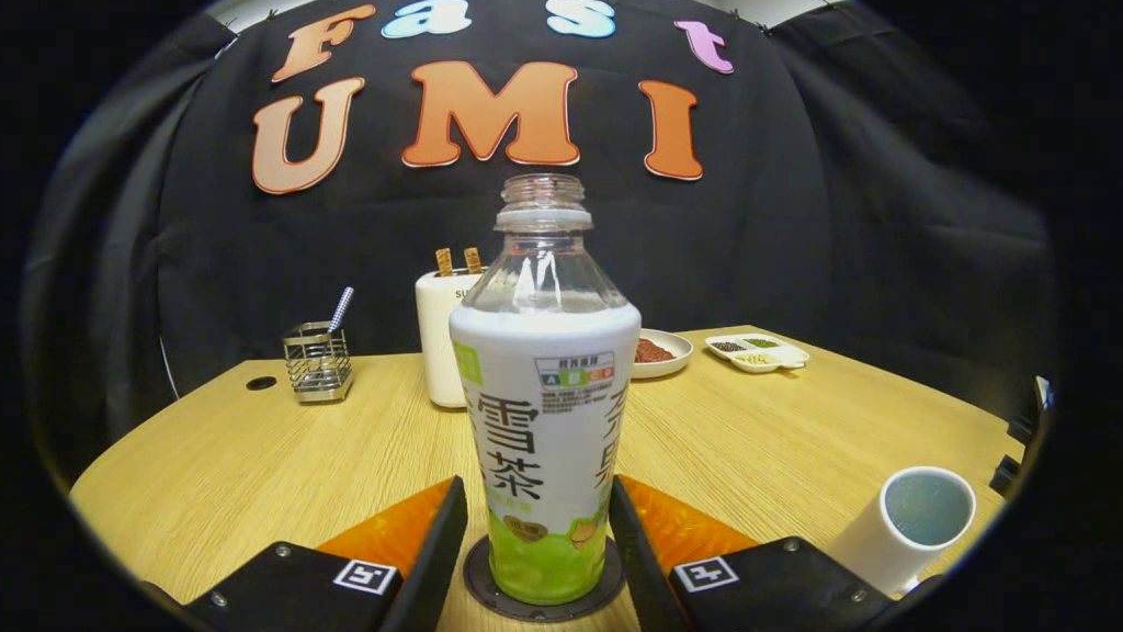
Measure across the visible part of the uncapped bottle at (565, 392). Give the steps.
Actual size: about 4.8 cm
Endpoints: (461, 377), (624, 401)
Size in the image = sqrt((624 - 461)^2 + (401 - 377)^2) = 165 px
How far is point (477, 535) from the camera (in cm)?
19.2
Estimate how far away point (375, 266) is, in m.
0.61
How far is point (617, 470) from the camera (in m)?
0.27
